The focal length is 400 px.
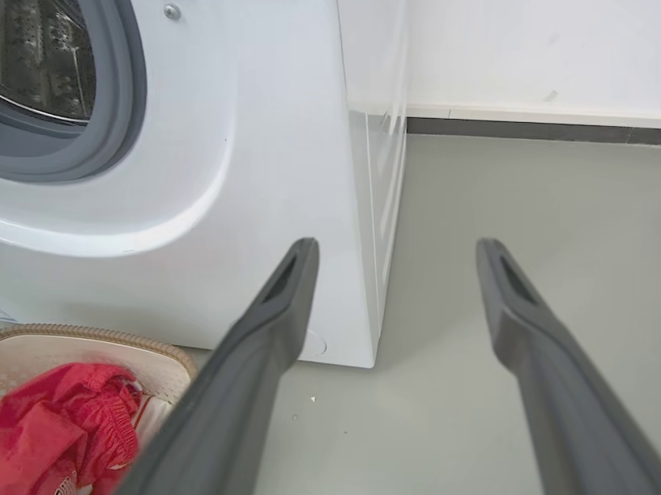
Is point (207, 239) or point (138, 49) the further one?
point (207, 239)

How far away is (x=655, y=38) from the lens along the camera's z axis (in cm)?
62.1

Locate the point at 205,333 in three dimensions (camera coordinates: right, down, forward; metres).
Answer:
(-0.154, 0.107, 0.533)

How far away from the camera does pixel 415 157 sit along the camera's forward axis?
85.0cm

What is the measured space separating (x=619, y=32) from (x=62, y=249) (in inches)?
35.69

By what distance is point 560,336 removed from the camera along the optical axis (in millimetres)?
75

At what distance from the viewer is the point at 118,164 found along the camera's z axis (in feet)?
1.17

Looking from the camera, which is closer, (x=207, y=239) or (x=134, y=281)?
(x=207, y=239)

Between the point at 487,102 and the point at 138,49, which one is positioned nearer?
the point at 138,49

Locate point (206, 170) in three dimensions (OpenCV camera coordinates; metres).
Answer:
(-0.097, -0.062, 0.330)

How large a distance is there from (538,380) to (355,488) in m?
0.47

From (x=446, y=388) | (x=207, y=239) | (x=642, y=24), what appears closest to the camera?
(x=207, y=239)

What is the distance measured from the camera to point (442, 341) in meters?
0.56

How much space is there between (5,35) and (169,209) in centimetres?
40.4

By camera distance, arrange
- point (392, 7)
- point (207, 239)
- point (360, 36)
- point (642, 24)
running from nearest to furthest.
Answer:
point (360, 36), point (207, 239), point (392, 7), point (642, 24)

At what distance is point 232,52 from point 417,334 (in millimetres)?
459

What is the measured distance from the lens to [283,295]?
93 mm

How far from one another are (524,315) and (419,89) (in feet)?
2.74

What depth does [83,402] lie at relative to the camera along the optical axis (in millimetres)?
466

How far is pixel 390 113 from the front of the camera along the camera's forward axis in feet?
1.58

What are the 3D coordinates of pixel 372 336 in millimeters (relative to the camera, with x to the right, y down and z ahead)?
(50, 103, 474)

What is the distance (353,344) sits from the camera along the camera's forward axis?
1.593ft

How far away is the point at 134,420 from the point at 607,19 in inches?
36.97
